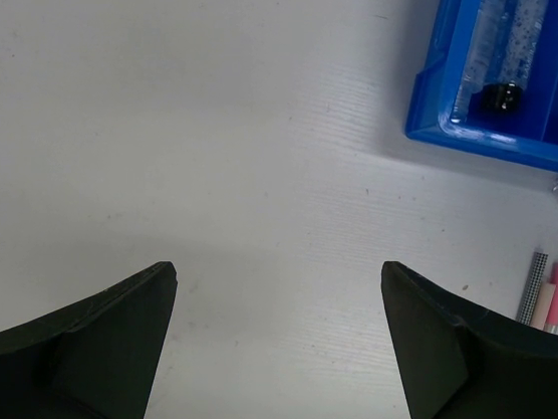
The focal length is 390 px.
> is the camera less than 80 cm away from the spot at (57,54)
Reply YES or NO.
YES
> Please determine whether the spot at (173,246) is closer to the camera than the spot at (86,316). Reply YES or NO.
NO
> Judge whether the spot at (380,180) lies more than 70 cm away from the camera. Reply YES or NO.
NO
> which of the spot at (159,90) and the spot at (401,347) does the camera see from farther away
The spot at (159,90)
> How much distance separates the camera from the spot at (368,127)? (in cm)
34.4 cm
